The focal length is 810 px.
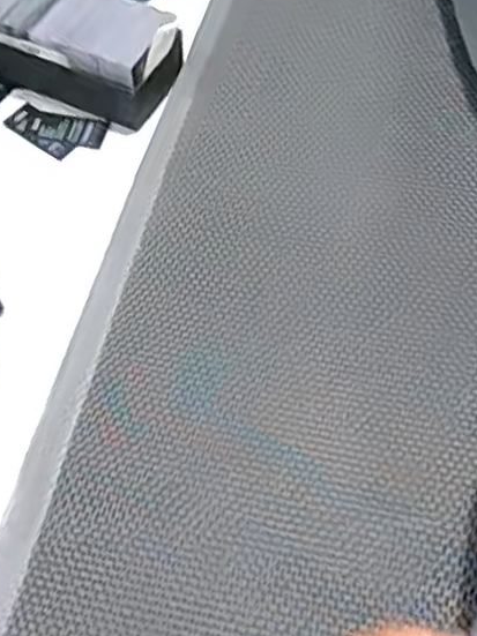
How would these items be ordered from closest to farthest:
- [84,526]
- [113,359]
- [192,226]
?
1. [84,526]
2. [113,359]
3. [192,226]

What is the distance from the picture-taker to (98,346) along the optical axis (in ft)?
2.153

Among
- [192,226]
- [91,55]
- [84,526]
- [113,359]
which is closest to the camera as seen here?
[84,526]

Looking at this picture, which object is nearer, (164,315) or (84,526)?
(84,526)

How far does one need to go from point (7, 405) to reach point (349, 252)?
12.99 inches

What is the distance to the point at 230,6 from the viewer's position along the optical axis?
2.913 feet

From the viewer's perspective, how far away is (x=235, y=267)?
72.5 cm

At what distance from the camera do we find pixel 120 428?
25.04 inches

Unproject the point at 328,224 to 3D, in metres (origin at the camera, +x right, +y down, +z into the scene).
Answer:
(0.082, -0.086, 0.749)

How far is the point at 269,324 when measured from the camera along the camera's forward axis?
0.710 metres

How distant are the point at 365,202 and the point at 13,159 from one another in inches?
14.54

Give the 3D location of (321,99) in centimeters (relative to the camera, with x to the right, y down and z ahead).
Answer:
(8.2, -21.5, 80.4)

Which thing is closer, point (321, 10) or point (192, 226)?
point (192, 226)

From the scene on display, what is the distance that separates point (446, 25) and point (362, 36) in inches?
3.29

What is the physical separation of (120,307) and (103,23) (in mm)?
344

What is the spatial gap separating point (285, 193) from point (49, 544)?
0.377 metres

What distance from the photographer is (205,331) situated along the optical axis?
69.3cm

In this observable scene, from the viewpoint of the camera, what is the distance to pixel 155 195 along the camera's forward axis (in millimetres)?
734

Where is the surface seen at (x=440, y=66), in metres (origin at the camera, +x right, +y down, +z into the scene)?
(0.198, -0.248, 0.806)

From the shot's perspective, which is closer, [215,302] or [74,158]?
[215,302]

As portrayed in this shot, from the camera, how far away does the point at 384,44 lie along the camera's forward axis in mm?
826

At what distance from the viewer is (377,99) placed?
801 mm

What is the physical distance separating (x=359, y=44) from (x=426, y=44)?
0.217 feet
